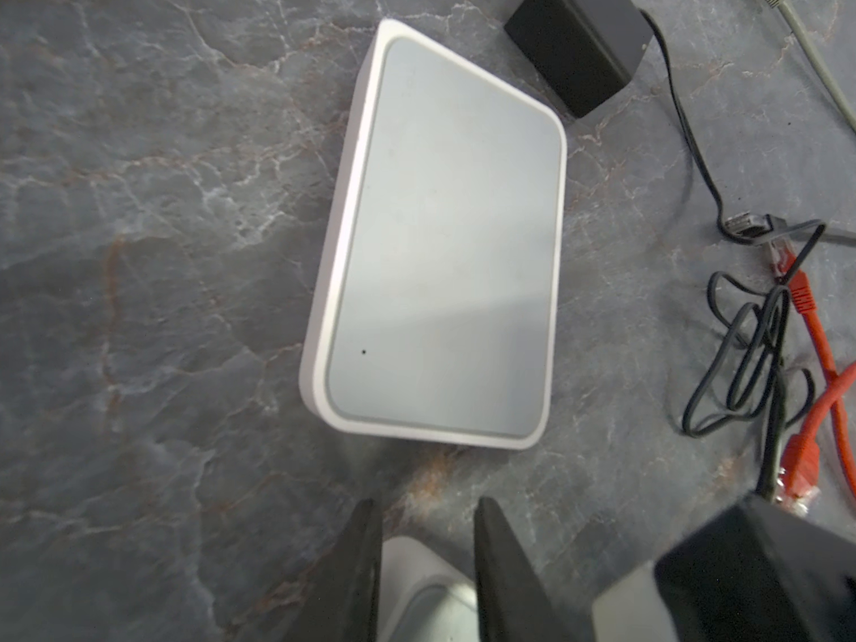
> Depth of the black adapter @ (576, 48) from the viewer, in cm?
About 14.5 cm from the camera.
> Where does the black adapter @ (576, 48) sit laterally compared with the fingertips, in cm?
6.0 cm right or so.
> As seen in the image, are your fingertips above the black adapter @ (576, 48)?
No.
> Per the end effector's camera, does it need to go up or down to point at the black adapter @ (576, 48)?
Up from the camera's view.
